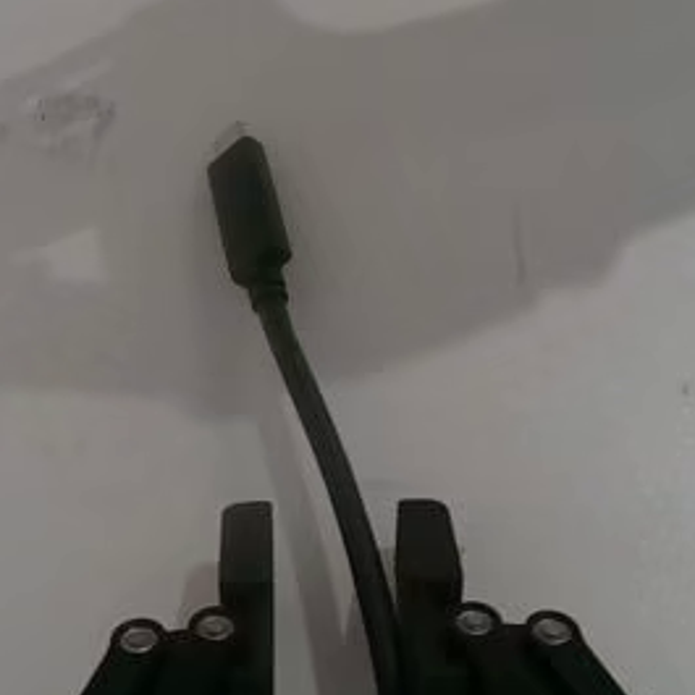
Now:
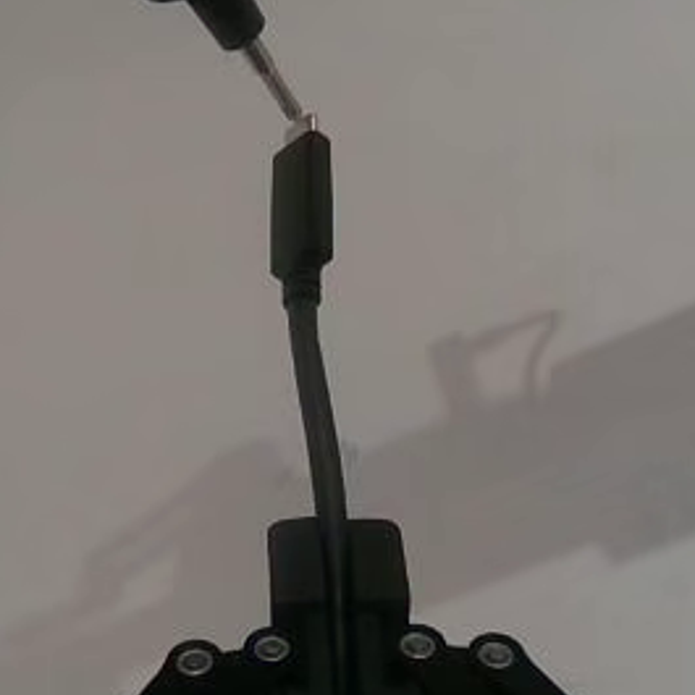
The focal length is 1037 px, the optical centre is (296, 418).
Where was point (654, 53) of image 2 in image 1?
out of view
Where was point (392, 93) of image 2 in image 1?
out of view
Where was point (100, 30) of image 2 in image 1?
out of view
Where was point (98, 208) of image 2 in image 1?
out of view
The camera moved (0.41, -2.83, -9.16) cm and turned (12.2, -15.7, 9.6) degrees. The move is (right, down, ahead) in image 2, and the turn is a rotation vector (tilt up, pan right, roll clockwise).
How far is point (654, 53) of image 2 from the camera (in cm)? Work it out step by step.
Same point in image 1: out of view, so can't triangulate
Depth by eye ≈ 36.4 cm
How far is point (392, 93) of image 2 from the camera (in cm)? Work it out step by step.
Same point in image 1: out of view, so can't triangulate
Depth by eye ≈ 42.0 cm
